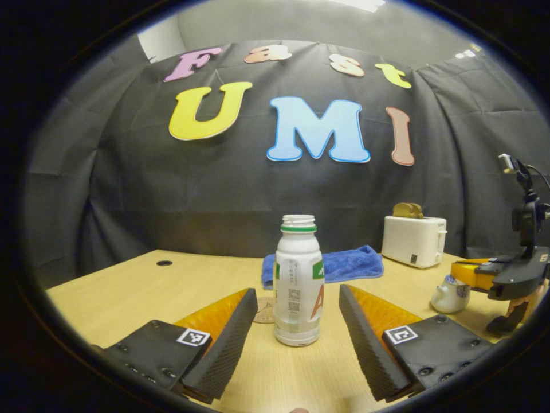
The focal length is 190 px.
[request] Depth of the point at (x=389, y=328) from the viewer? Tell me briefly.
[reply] Along the camera's viewing axis, the point at (x=389, y=328) is 64 mm out.
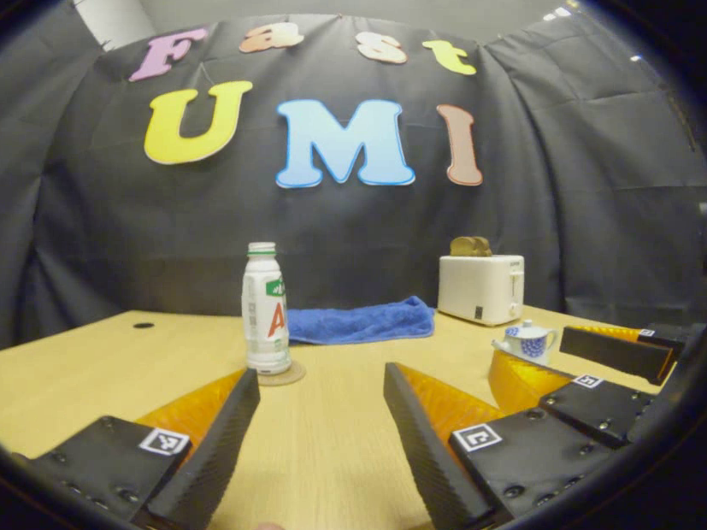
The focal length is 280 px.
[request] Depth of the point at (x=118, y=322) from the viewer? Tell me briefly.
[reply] Along the camera's viewing axis, the point at (x=118, y=322) is 487 mm out.
